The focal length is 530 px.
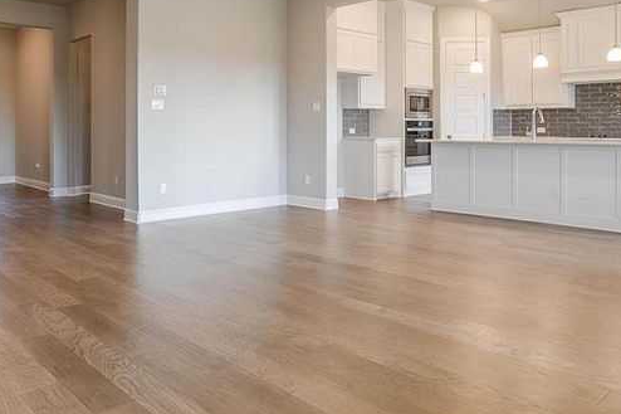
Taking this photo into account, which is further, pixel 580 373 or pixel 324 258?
pixel 324 258

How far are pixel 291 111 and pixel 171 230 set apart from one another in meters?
2.70

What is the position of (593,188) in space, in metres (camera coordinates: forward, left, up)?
(5.82, -2.89, 0.23)

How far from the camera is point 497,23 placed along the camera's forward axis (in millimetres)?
9003

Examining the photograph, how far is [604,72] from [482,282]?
19.5ft

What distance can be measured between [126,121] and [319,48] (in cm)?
266

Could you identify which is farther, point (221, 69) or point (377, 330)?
point (221, 69)

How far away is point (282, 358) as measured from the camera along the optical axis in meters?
2.55

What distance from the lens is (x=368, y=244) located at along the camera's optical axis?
16.3ft

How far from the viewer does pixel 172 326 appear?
287cm

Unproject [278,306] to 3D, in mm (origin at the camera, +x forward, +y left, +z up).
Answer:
(3249, 205, -572)

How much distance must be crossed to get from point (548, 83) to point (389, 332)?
7.39 m

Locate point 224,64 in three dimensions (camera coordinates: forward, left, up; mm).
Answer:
(6531, 1108, 1816)

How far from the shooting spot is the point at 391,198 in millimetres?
8357

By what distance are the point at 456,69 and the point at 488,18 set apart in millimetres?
1018

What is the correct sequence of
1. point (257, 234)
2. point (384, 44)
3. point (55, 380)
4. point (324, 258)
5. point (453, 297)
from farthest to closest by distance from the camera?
point (384, 44) > point (257, 234) > point (324, 258) > point (453, 297) > point (55, 380)

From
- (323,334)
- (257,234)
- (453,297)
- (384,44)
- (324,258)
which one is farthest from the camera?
(384,44)

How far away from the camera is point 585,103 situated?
28.9 ft

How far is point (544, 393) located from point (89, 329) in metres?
2.14

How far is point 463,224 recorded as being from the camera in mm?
6121

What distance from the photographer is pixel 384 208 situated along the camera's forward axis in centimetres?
732

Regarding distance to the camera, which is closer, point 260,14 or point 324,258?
point 324,258

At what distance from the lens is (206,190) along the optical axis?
6560 mm
